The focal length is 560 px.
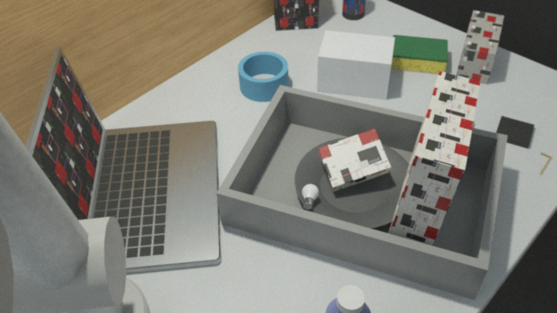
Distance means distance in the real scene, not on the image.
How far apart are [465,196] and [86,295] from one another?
584 mm

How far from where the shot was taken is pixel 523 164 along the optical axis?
3.068 ft

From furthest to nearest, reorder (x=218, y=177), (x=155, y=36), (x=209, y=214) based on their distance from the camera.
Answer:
1. (x=155, y=36)
2. (x=218, y=177)
3. (x=209, y=214)

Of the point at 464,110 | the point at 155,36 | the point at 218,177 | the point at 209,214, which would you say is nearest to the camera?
the point at 464,110

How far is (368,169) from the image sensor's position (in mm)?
874

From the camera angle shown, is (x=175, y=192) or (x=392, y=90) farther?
(x=392, y=90)

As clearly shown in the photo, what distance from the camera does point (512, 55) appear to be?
1142 mm

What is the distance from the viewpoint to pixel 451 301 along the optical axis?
2.514 feet

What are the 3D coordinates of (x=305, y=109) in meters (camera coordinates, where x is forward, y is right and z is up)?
(0.979, 0.047, 0.082)

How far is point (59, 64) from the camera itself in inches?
33.88

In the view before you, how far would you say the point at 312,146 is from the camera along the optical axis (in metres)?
0.974

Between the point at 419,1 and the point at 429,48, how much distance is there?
1.544 m

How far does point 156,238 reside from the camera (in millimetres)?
836

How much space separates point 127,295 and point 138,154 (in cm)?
28.6

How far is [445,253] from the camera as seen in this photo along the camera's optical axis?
73.2 centimetres

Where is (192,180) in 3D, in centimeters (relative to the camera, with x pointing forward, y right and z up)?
(91.5, -14.0, -3.9)

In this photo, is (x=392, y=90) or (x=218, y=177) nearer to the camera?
(x=218, y=177)

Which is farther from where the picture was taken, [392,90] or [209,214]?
[392,90]

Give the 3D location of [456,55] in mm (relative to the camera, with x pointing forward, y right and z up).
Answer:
(1147, 363, 206)

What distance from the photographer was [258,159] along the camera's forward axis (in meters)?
0.922

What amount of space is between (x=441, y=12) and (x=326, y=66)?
64.27 inches

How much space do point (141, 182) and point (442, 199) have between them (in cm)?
47.6

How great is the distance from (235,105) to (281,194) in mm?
239
